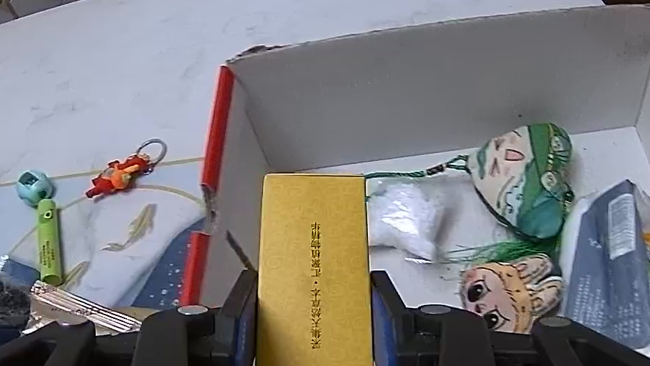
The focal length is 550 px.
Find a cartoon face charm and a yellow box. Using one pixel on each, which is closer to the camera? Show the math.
Cartoon face charm: pixel (510, 292), depth ≈ 27.3 cm
Yellow box: pixel (315, 288), depth ≈ 12.7 cm
Comparison: 12.7 < 27.3
Answer: yellow box
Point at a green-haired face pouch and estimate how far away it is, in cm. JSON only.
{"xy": [528, 185], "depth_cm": 30.7}
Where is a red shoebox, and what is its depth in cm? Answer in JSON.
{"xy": [466, 75], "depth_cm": 33.2}
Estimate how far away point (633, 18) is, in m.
0.29
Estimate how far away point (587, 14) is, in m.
0.29
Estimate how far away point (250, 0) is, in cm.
57.0
